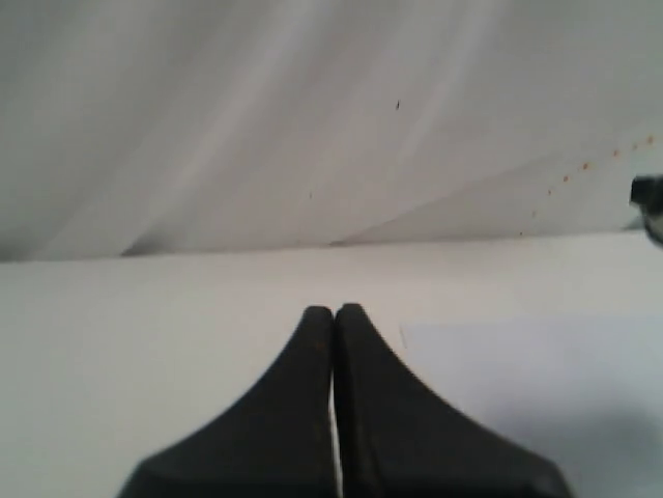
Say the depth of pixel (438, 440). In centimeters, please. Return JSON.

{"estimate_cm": 6.3}

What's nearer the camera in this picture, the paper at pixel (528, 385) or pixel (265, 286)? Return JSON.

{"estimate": "paper at pixel (528, 385)"}

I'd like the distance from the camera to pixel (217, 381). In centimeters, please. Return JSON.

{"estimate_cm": 47.7}

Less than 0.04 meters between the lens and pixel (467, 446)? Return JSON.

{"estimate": false}

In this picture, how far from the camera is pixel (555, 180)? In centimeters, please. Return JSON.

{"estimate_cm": 72.6}

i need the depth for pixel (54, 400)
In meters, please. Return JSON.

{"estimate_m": 0.463}

